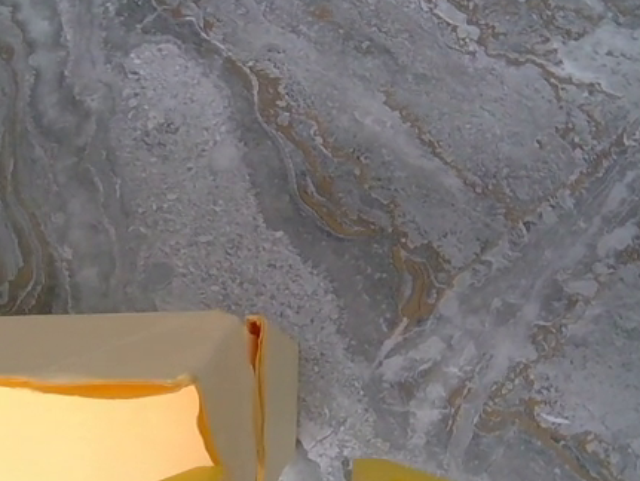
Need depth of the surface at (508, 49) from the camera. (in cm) It's about 24.4 centimeters away.
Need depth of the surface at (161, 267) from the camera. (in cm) It's about 22.8 centimeters away.
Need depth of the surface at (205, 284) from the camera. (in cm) It's about 22.7 centimeters away.
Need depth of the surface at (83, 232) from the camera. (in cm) It's about 23.3 centimeters away.
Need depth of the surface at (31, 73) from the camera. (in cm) It's about 25.0 centimeters away.
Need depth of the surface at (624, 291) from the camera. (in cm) It's about 22.0 centimeters away.
